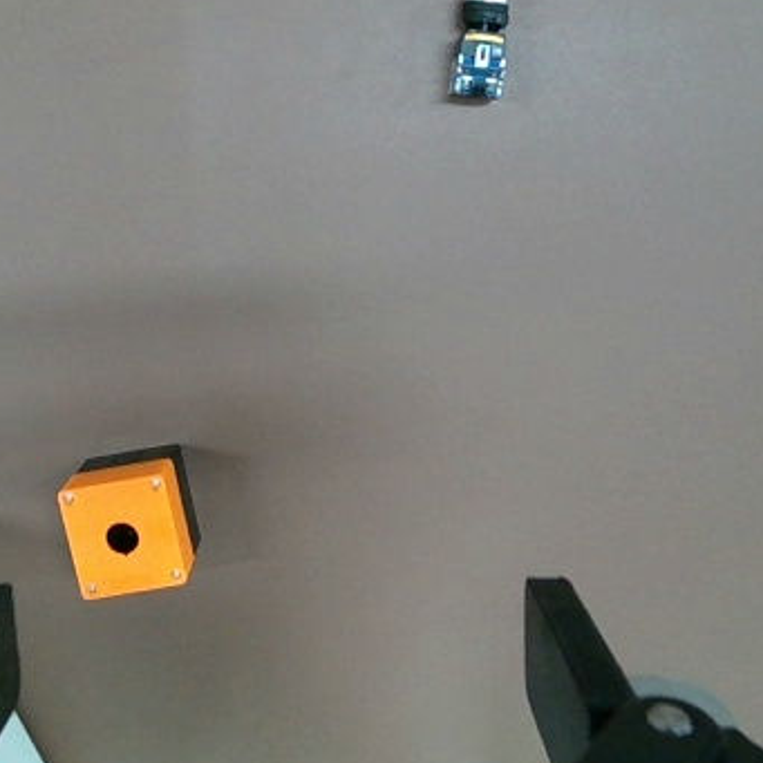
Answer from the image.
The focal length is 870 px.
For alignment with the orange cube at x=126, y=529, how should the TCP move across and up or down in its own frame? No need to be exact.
0.12 m left, 0.15 m down.
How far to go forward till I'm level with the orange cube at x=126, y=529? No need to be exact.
0.40 m.
